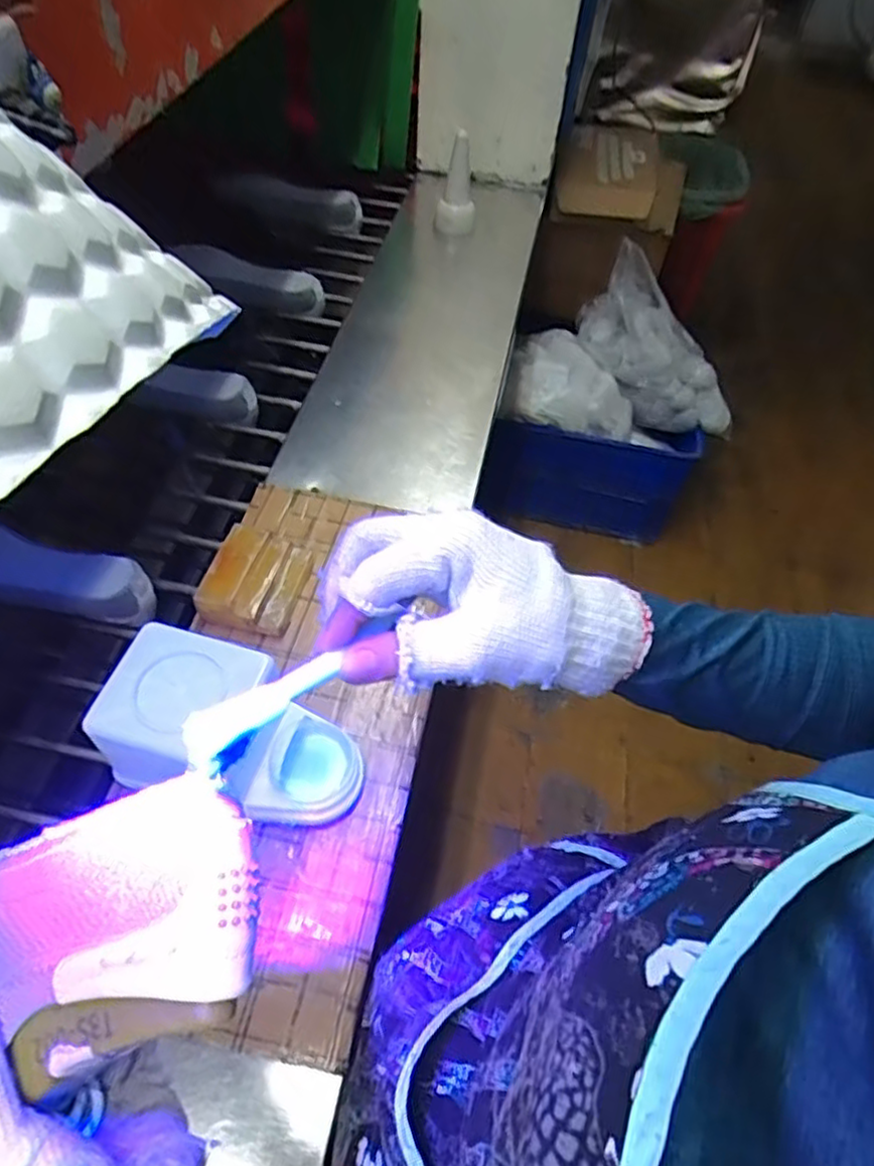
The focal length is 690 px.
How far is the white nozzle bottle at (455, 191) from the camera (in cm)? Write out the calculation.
Opposite edges: (465, 130), (447, 236)
Actual size ≈ 17.2 cm
Size in pixels = sqrt((465 - 447)^2 + (236 - 130)^2) = 108 px
Depth = focal length * actual size / size in pixels = 690 * 17.2 / 108 = 109.9 cm
